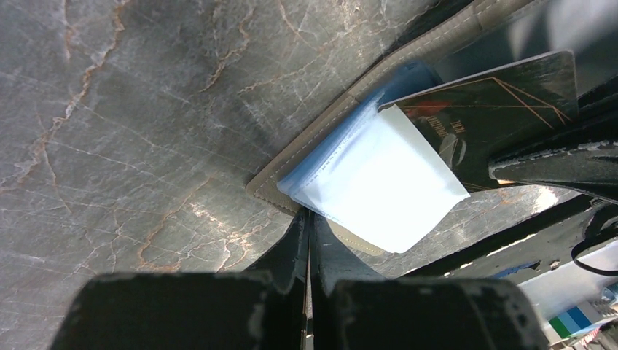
is point (x=442, y=185) further away than 11 inches from cam Answer: No
is point (x=537, y=297) further away than 28 inches from cam Answer: No
is point (x=130, y=21) further away than 6 inches from cam Answer: No
is point (x=9, y=146) further away than 1.8 inches from cam Answer: Yes
is point (x=528, y=137) further away than 3 inches from cam Answer: Yes
is point (x=310, y=159) further away than 2 inches from cam Answer: Yes
At what distance from the camera does point (x=353, y=23) appear (inches)? Digits only. Answer: 3.7
